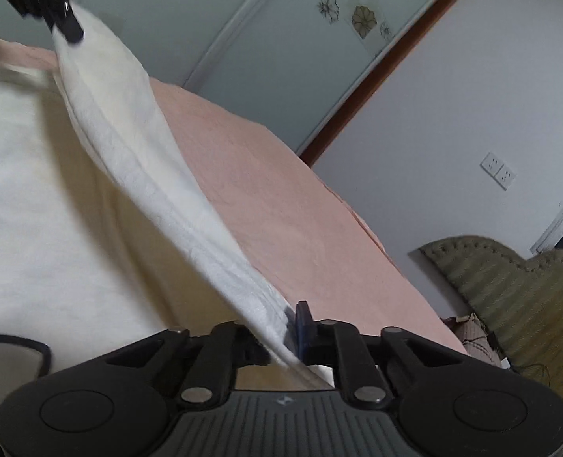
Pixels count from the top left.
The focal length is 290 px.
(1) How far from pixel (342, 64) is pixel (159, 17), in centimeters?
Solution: 86.5 cm.
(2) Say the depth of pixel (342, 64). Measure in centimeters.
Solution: 117.7 cm.
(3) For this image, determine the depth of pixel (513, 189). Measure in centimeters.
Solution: 104.5 cm.
